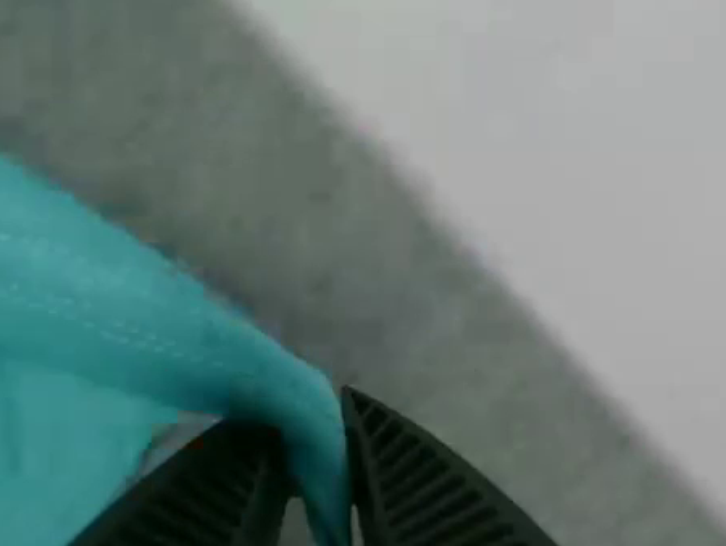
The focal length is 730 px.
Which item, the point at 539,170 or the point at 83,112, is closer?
the point at 83,112

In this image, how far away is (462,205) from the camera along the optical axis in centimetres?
36.2

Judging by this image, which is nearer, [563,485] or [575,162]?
[575,162]

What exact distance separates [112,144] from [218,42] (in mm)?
69

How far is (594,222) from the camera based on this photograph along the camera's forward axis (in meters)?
0.34

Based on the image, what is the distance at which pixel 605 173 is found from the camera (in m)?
0.32

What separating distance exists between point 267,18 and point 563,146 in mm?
143

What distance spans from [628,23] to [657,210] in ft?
0.29

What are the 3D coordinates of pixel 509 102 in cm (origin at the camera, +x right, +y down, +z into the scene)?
(6.4, -7.4, 31.9)

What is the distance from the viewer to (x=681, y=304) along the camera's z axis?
0.36 metres

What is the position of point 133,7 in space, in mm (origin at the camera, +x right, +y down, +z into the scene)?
(-90, -104, 286)

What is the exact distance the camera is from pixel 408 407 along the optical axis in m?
0.34

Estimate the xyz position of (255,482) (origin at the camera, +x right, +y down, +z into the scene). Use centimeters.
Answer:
(-1.5, 3.0, 10.4)

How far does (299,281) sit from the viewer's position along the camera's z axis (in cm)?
31.4

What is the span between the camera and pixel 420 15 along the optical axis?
1.012 ft

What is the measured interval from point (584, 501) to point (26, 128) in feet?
1.11

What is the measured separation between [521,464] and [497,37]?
0.21m

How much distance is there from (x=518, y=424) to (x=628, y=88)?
180mm

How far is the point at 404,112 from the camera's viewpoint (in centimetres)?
33.7

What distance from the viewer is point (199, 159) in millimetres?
293

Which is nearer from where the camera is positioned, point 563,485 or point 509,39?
point 509,39
